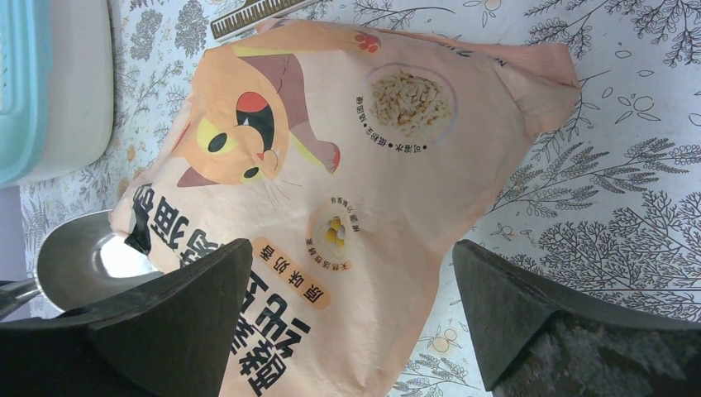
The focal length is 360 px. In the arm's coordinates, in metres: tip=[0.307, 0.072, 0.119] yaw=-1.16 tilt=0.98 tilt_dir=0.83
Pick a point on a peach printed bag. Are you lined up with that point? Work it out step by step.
Peach printed bag: pixel (354, 132)
Going straight down, the gripper lands at: (382, 239)
Gap right in the picture ≈ -0.014 m
Gap up in the picture ≈ 0.053 m
Picture right, in the arm's axes = (cos(yaw), sin(yaw)) = (cos(-1.16), sin(-1.16)) = (0.399, -0.917)
Picture up, in the arm's axes = (-sin(yaw), cos(yaw)) = (0.917, 0.399)
Move = gap right × picture right + gap up × picture up = -0.014 × (0.399, -0.917) + 0.053 × (0.917, 0.399) = (0.043, 0.034) m
Goal = tip + move = (0.307, 0.072) + (0.043, 0.034) = (0.350, 0.106) m
Length of the move = √(0.043² + 0.034²) = 0.055 m
Lined up (within 0.02 m)? 0.055 ≥ 0.02, so no
